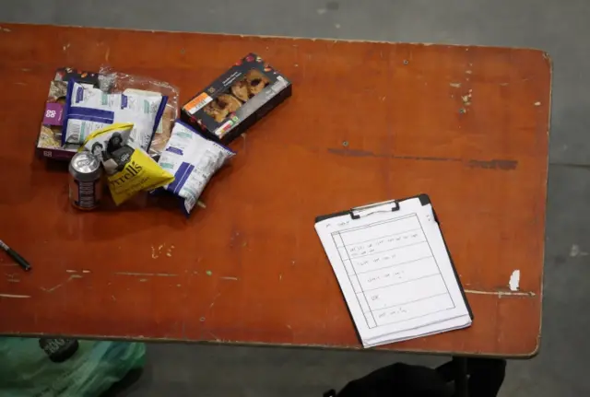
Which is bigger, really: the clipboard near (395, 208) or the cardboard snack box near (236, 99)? clipboard
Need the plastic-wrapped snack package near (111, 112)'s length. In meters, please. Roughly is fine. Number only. 0.2
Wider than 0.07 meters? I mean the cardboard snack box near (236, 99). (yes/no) yes
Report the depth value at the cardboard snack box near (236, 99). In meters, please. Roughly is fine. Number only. 2.1
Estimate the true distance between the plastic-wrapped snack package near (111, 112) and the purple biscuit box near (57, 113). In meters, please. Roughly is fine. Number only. 0.1
